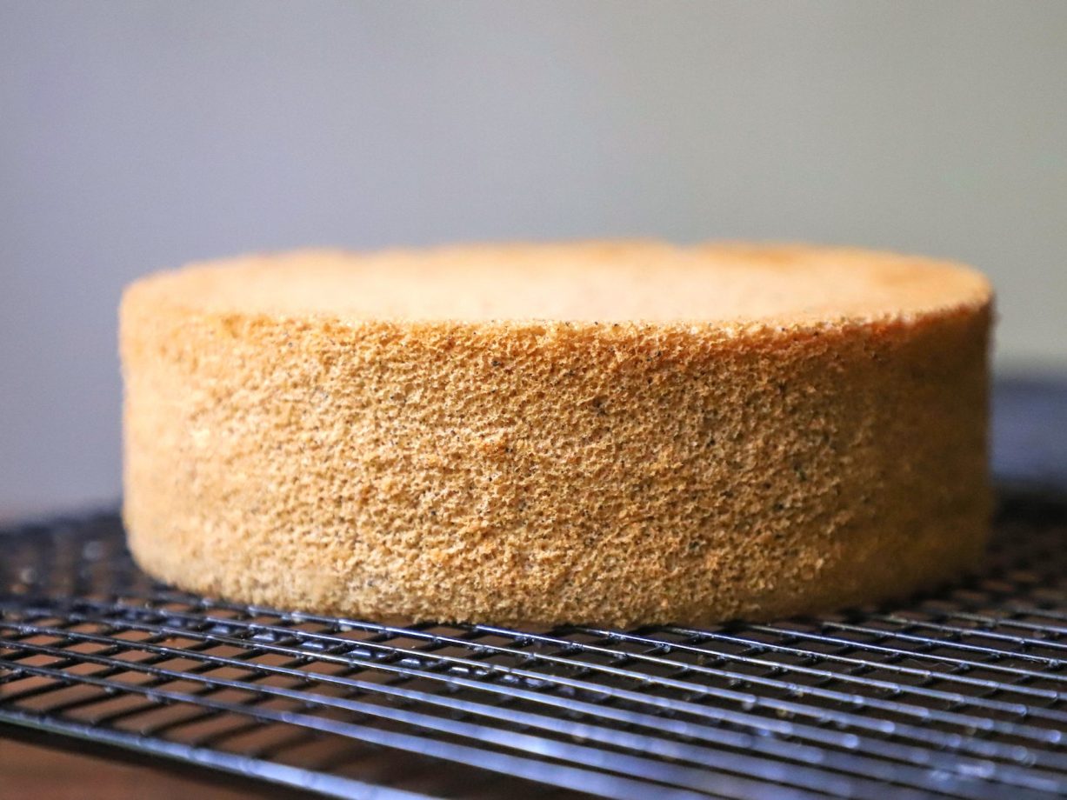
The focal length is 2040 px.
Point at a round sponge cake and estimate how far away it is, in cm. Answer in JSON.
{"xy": [556, 428], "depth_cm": 45.7}
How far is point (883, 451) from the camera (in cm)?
48.2
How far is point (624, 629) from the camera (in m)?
0.466
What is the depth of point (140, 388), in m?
0.516
